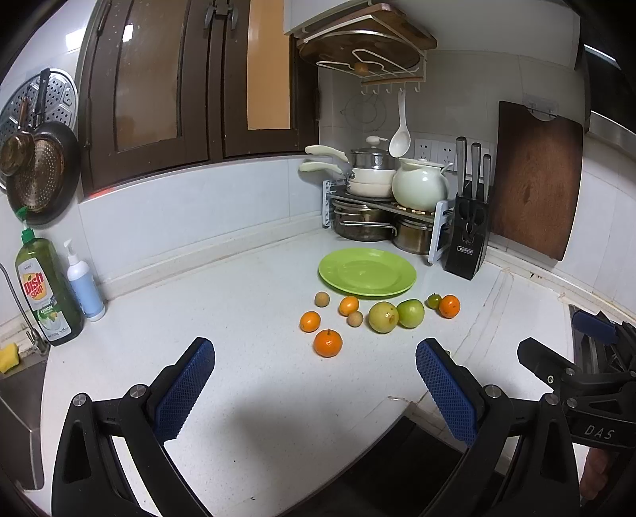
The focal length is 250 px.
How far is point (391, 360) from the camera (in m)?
0.331
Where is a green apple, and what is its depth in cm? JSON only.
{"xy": [412, 309], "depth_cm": 37.0}
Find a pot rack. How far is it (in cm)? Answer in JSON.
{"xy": [334, 189], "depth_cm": 78.5}
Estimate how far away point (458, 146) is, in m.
0.398
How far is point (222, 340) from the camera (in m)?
0.369
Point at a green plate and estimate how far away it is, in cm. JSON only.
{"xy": [365, 271], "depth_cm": 55.9}
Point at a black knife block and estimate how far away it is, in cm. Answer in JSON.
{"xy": [469, 245], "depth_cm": 50.5}
